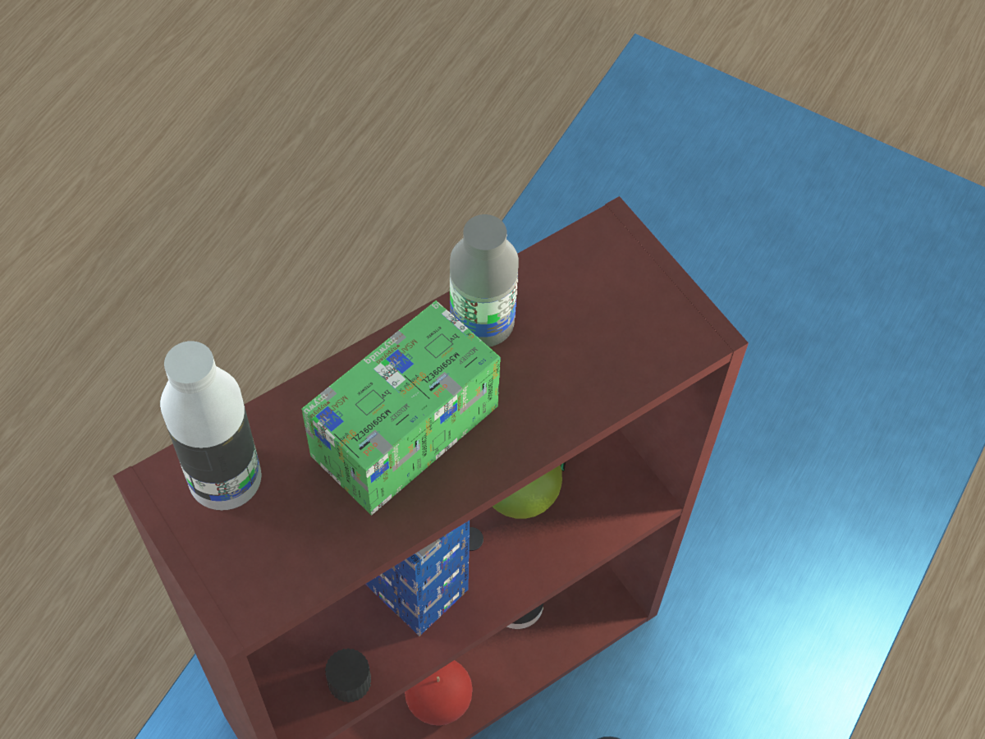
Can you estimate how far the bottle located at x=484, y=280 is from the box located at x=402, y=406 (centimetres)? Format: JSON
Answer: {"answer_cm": 11}
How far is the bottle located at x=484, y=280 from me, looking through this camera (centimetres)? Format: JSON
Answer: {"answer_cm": 103}
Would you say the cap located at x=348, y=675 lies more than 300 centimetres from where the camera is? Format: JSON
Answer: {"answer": false}
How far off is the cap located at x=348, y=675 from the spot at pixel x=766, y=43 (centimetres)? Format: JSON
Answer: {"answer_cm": 203}
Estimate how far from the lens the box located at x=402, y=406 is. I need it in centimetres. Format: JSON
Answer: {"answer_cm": 99}
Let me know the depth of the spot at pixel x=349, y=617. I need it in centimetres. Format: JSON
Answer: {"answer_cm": 129}
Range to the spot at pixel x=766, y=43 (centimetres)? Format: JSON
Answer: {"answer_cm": 293}
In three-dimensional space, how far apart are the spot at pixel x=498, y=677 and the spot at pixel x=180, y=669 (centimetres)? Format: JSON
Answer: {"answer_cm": 87}
